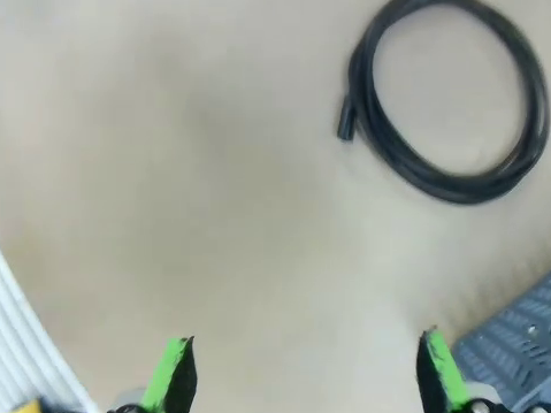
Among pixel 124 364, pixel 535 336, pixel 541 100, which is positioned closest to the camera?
pixel 535 336

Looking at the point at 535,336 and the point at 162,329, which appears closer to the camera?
the point at 535,336

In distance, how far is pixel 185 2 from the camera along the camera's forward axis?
310mm

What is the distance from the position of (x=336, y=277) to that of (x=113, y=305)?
18.1 centimetres

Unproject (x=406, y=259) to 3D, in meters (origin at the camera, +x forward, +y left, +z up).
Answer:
(0.301, -0.099, -0.039)

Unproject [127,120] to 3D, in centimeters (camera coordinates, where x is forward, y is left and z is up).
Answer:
(31.4, 11.8, 6.9)

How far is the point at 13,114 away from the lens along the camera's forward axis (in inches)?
12.63

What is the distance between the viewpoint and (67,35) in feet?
1.038

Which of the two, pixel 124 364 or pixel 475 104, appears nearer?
pixel 475 104

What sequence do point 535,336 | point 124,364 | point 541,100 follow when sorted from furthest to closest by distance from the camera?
point 124,364 > point 541,100 > point 535,336

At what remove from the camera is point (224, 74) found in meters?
0.308

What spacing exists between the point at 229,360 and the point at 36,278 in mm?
184

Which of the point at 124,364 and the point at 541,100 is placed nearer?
the point at 541,100

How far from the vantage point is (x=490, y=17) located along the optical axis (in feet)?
0.926

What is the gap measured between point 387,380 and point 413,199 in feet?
0.474

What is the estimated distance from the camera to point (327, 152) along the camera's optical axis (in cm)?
30.4

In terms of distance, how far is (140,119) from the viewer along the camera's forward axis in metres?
0.313

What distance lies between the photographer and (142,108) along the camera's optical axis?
12.31 inches

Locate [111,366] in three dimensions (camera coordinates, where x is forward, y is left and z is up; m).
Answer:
(0.318, 0.142, -0.134)

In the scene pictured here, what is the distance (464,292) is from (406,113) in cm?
14.7

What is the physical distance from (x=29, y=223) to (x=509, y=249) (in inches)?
15.88

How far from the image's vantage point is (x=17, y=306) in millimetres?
472

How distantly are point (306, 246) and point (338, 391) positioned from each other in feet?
0.394
